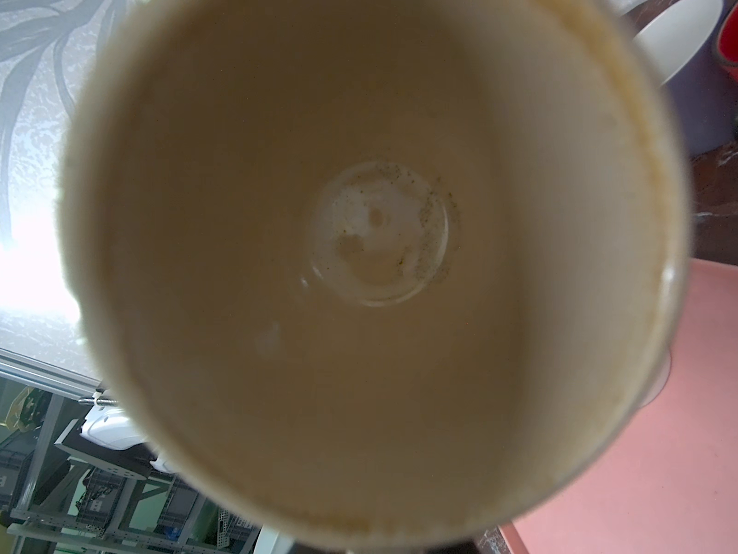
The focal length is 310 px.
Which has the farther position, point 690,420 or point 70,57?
point 70,57

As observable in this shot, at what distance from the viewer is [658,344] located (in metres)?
0.048

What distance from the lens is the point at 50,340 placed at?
668 mm

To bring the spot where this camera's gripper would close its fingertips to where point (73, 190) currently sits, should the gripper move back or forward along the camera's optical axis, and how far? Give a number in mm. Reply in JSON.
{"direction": "back", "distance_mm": 46}

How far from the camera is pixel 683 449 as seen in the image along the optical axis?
19.7 centimetres

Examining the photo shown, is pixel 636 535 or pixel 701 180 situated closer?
pixel 636 535

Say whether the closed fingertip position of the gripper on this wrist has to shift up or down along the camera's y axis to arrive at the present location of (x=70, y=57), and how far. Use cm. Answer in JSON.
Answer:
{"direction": "up", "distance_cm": 40.4}

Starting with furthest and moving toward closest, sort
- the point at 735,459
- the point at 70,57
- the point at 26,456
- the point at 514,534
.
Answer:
the point at 26,456
the point at 70,57
the point at 514,534
the point at 735,459

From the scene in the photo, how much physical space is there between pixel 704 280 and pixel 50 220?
3.104 feet

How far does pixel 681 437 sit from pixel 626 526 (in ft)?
0.225

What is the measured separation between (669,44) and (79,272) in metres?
0.398

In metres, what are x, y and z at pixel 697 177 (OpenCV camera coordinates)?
(0.286, -0.081, 0.260)

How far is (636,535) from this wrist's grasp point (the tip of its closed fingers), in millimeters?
234

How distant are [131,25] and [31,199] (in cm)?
81.9

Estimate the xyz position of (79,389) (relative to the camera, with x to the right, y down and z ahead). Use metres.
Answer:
(-0.611, 0.222, 0.678)

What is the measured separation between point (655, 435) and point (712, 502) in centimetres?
4.2

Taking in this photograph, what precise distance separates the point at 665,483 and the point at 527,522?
0.119 meters

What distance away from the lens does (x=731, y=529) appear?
6.54 inches

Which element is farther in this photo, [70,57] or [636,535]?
[70,57]

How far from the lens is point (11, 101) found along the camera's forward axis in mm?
562

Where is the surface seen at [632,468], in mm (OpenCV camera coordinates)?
(192, 130, 218)

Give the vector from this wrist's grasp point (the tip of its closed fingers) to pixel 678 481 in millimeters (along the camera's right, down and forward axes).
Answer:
(197, 72, 98)

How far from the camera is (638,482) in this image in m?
0.211

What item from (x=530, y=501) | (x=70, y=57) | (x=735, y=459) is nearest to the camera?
(x=530, y=501)

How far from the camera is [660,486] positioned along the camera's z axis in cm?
20.0

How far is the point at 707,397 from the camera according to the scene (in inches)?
7.74

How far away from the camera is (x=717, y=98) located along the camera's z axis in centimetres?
22.6
